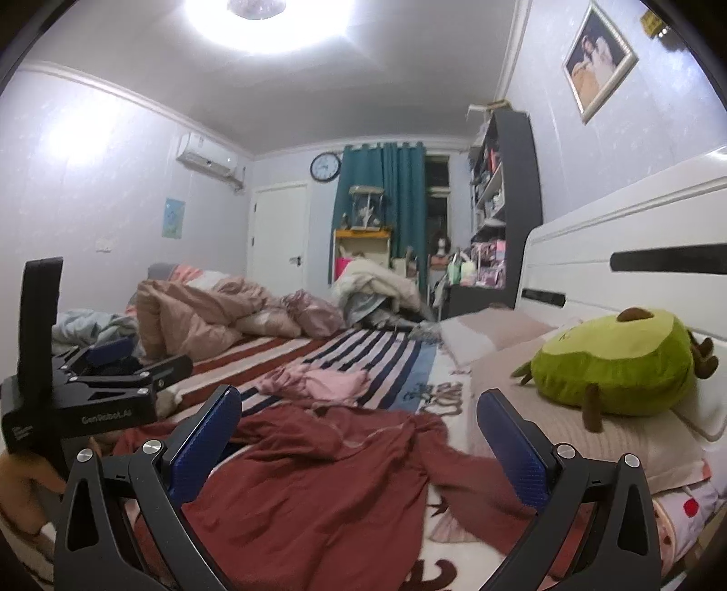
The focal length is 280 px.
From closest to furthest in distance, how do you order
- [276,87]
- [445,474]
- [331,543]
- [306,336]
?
[331,543] < [445,474] < [306,336] < [276,87]

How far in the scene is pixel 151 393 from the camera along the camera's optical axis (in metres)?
0.123

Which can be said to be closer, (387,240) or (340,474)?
(340,474)

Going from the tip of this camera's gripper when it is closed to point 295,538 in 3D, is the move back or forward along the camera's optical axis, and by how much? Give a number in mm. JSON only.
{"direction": "forward", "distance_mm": 108}

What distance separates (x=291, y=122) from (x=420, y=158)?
159.0 cm

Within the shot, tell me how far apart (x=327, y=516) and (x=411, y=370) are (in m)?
0.686

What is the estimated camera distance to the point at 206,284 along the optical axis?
1.230 m

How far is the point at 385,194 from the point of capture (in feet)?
9.940

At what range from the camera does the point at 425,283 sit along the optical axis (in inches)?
122.44

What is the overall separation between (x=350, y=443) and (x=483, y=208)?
2.525 metres

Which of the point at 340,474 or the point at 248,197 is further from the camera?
the point at 248,197

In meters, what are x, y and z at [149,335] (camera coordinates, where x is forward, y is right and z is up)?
(0.723, -0.681, -0.088)

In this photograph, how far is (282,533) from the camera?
0.803 ft

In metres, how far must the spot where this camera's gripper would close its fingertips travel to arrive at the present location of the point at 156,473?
0.096

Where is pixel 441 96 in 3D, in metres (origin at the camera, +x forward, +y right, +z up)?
(2.082, 0.821, 2.090)

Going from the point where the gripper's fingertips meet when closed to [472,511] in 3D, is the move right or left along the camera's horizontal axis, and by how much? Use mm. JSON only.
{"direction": "right", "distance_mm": 142}

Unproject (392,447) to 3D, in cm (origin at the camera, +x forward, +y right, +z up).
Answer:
(42.9, 5.8, -23.5)

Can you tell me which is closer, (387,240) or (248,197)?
(387,240)

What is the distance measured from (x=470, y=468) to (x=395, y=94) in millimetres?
2981

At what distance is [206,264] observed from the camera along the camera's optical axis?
115.96 inches

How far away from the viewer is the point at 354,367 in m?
0.954

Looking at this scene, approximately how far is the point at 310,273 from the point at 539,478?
3518 millimetres

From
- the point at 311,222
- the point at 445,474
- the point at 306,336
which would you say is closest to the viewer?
the point at 445,474

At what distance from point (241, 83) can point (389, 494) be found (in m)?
3.067

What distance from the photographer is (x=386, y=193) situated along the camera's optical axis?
3043mm

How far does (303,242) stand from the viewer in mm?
3474

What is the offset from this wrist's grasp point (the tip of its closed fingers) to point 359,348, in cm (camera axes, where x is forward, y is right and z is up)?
(106.7, 0.5, -13.9)
